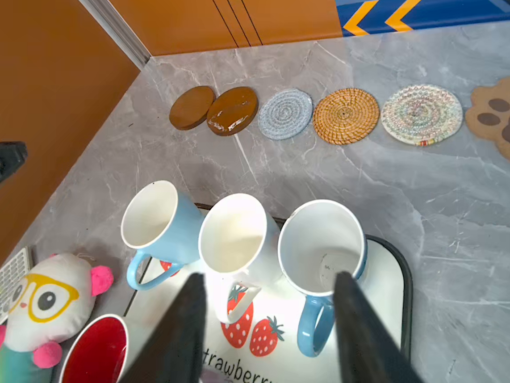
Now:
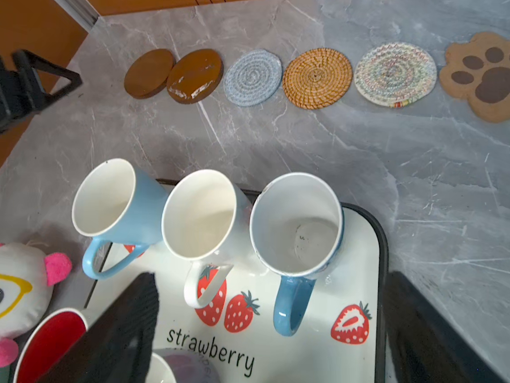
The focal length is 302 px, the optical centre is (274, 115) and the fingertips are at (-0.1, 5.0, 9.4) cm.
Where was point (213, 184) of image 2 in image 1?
[245, 208]
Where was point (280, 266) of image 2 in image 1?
[306, 287]
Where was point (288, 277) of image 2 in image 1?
[313, 297]
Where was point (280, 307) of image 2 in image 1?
[304, 326]
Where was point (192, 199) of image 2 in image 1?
[226, 220]
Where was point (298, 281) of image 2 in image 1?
[322, 303]
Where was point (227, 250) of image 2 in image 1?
[256, 272]
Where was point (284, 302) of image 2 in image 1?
[308, 322]
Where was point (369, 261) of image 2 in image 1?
[393, 295]
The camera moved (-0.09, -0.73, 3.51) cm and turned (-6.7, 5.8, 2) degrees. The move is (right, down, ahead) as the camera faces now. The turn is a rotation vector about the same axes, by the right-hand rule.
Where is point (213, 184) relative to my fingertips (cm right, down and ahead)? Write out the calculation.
In image 1: (245, 208)
Lens distortion: small, but non-square pixels can throw off triangulation
Estimated depth ≈ 32.6 cm
Right of the camera ≈ -6.6 cm
Down from the camera ≈ 6.9 cm
Offset = (right, down, depth) - fingertips = (-6.6, 6.9, 32.6) - (-0.1, 5.0, 9.4) = (-6.5, 1.9, 23.2) cm
Between the fingers? no
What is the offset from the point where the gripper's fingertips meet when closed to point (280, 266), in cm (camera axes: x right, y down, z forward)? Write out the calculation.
In image 1: (306, 287)
Lens distortion: small
With the camera's turn undone = (306, 287) rotated by (6.7, -5.8, -2) degrees = (279, 241)
Disparity in y = 241 - 266 = -25 px
Pixels from centre = 241 - 115 = 126 px
Depth = (focal length * move down - pixels from centre * move ahead) / disparity = (302 * (-0.73) - 126 * 3.51) / (-25) = (-220.46 - 442.26) / (-25) = -662.72 / (-25) = 26.5 cm
Right of the camera ≈ 0.6 cm
Down from the camera ≈ 12.4 cm
Offset = (right, down, depth) - fingertips = (0.6, 12.4, 26.5) - (-0.1, 5.0, 9.4) = (0.7, 7.4, 17.1) cm
Between the fingers? no
